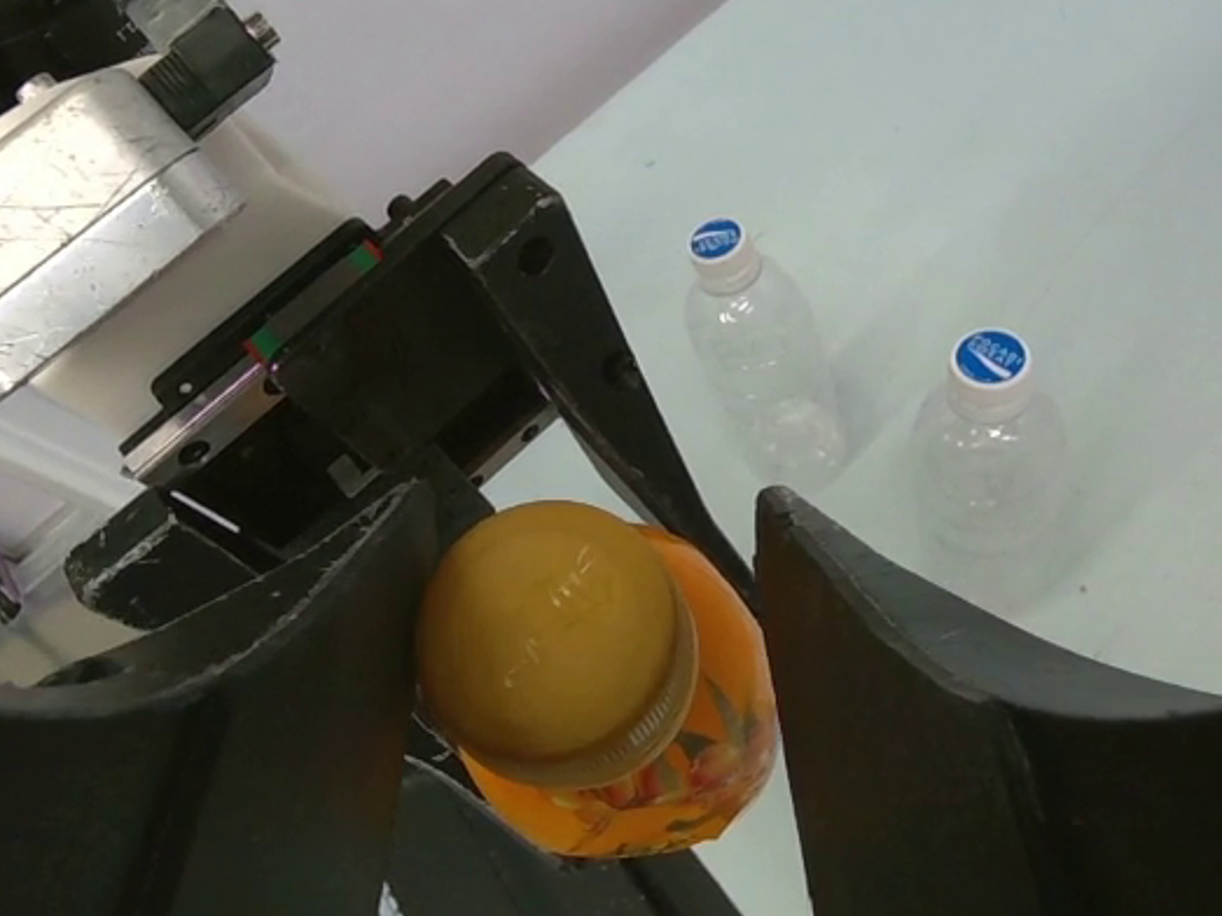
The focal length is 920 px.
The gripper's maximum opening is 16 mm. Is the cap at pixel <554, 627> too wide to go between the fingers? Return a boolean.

true

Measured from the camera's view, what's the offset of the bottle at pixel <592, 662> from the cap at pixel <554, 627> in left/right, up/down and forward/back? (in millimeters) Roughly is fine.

right 5 mm, down 4 mm and back 2 mm

